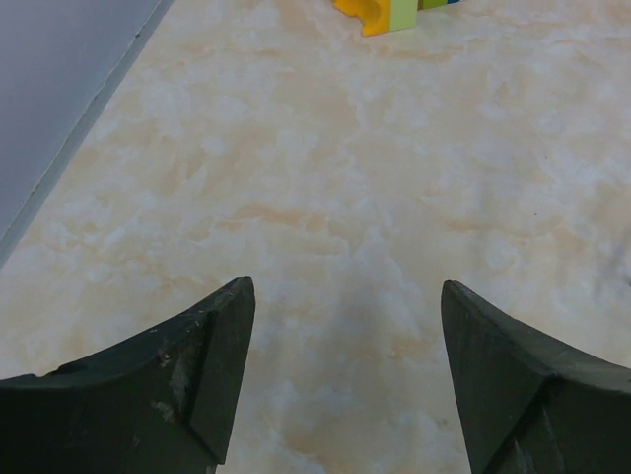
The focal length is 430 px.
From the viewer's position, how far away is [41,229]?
0.257 metres

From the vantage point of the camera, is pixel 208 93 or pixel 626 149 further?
pixel 208 93

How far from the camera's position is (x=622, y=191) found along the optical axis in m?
0.222

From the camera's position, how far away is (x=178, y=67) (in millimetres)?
307

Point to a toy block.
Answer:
[390,12]

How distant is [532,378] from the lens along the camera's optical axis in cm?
7.2

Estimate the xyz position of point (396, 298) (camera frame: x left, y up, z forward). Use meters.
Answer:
(-0.041, -0.031, 0.211)

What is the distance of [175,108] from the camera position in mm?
289

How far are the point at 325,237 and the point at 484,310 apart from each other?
130 mm

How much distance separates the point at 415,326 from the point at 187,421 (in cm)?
13.6

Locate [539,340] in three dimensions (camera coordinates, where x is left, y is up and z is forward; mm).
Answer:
(-49, -22, 89)

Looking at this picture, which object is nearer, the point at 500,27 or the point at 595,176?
the point at 595,176

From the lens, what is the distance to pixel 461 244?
0.220m

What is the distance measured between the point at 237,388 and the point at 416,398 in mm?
96

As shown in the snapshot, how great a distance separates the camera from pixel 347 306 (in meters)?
0.213

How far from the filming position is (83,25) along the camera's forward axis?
13.45 inches

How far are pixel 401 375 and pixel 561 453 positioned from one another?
13.6 cm

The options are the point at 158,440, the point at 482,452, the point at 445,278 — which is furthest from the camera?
the point at 445,278
